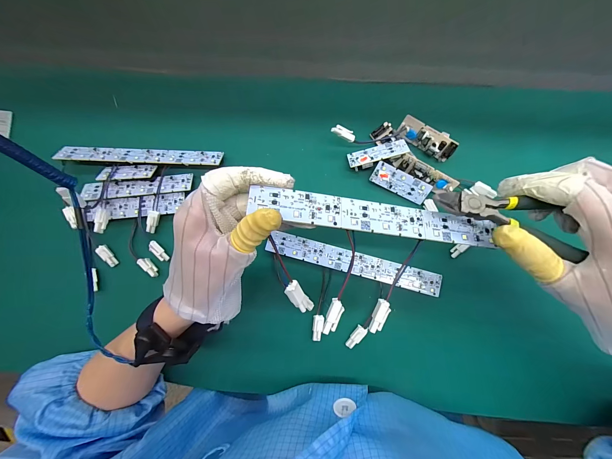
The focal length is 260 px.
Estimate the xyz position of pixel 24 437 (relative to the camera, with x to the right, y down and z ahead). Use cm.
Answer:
(-24.5, 18.1, 23.0)

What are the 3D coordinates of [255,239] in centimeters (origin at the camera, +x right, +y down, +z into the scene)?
(-3.3, 0.7, 17.1)

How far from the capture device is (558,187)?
0.164 m

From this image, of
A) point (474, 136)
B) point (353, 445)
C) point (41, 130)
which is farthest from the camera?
point (41, 130)

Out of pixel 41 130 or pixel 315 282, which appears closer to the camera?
pixel 315 282

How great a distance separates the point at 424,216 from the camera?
0.652 ft

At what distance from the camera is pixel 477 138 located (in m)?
0.301

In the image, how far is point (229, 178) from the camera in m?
0.172

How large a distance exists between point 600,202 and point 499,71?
0.244 metres

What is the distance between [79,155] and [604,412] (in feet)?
2.042

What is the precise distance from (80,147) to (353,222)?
0.351 m

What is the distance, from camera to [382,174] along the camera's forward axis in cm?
29.2

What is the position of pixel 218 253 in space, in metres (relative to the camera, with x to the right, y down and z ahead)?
(-0.058, 0.016, 0.175)

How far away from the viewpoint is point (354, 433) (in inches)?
8.07

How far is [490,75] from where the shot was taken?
0.312 meters

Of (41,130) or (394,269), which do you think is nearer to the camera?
(394,269)

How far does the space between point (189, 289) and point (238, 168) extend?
0.093 metres

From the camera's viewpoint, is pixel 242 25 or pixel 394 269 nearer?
pixel 394 269

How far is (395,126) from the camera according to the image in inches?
11.92

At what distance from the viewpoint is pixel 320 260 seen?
11.47 inches

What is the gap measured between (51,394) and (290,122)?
1.181 feet

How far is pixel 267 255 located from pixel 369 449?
0.190m

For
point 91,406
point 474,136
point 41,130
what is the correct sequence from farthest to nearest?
point 41,130 → point 474,136 → point 91,406
